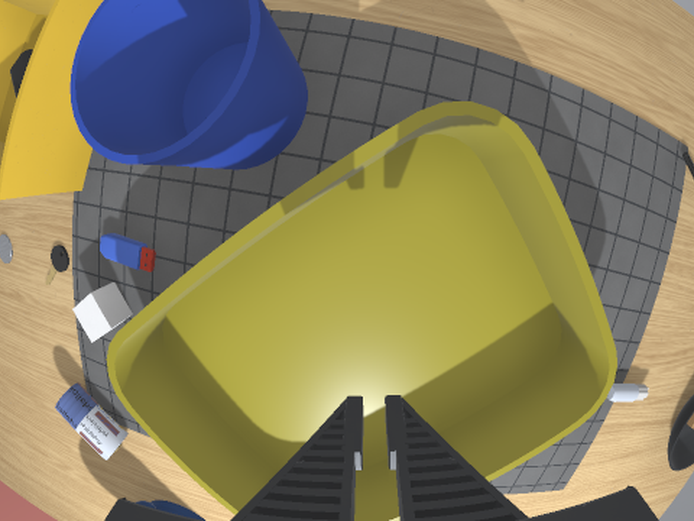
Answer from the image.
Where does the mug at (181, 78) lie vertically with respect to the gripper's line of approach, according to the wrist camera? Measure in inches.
up 5.9

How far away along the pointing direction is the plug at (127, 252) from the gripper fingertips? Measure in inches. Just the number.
2.5

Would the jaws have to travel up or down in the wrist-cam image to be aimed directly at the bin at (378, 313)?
up

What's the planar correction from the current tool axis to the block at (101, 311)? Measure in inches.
left 6.7; up 0.7

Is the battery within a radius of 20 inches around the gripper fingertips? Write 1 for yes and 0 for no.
1

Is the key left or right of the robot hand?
left

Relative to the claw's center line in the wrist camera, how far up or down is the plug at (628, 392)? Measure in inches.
down 2.4

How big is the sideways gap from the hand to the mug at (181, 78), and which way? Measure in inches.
left 4.2

